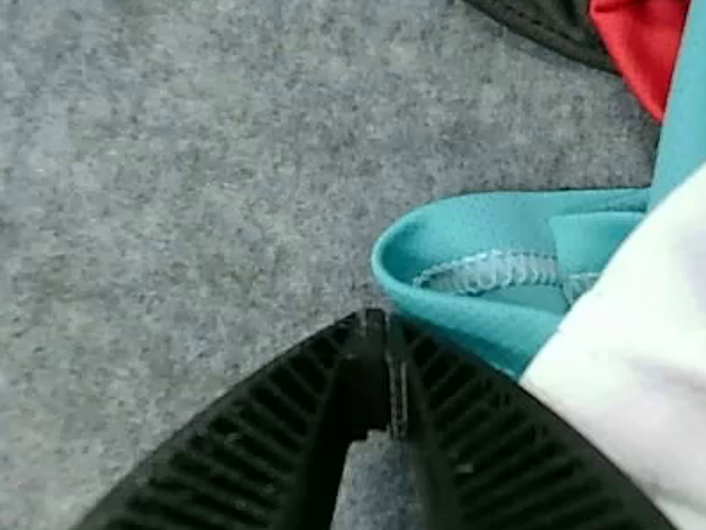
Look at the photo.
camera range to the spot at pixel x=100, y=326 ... 150 millimeters.
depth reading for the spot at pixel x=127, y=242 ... 150 millimeters.
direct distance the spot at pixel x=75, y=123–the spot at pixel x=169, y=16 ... 26 millimeters.
